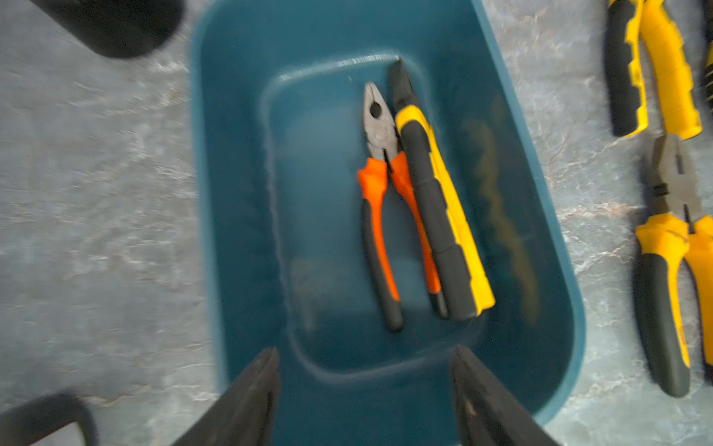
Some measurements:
Find the gripper-frame vertical offset from the pointing axis to the storage box at pixel (231, 193).
=> Target offset 3.6 cm up.
The storage box at pixel (231, 193) sideways from the fingers: how far?
=> About 7.4 cm left.
If the hand keeps moving straight where it points, how far until the fingertips are level with the storage box at pixel (231, 193)?
=> The storage box at pixel (231, 193): 7.3 cm.
